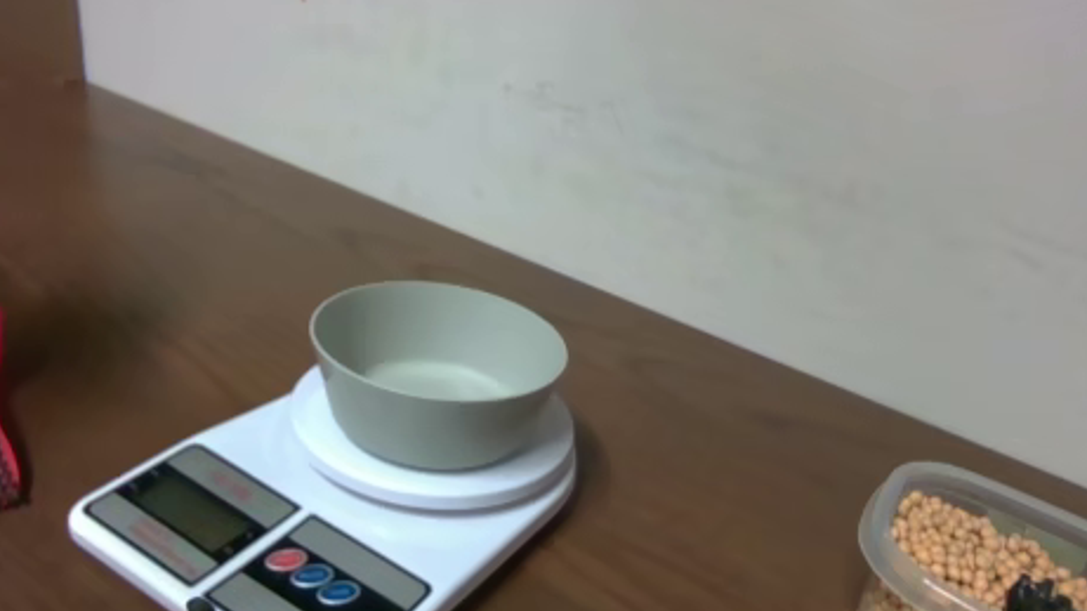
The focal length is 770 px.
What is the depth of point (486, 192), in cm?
71.3
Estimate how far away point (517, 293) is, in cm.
64.1
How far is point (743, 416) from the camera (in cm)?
53.5
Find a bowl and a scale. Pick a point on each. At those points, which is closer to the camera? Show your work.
Bowl: pixel (439, 359), depth: about 41.5 cm
Scale: pixel (336, 543), depth: about 32.1 cm
Compare the depths: 32.1 < 41.5
Closer: scale
